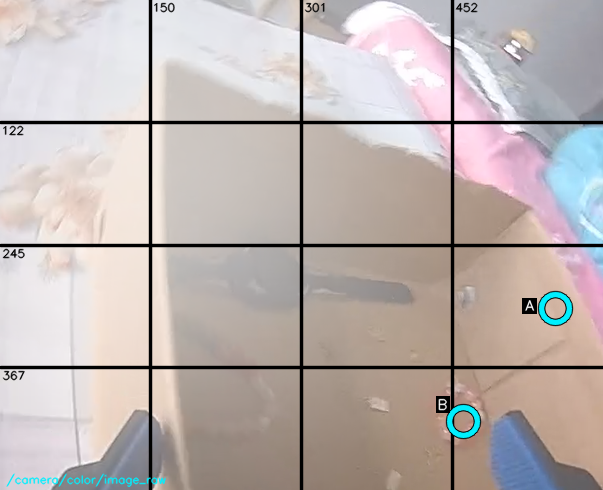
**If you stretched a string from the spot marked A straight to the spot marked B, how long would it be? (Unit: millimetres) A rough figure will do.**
The distance separating the spot marked A and the spot marked B is roughly 110 millimetres.

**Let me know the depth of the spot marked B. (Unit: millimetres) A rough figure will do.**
As far as I can tell, the spot marked B is 340 millimetres from the camera.

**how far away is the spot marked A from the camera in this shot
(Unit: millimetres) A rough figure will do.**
The spot marked A sits 331 millimetres from the camera.

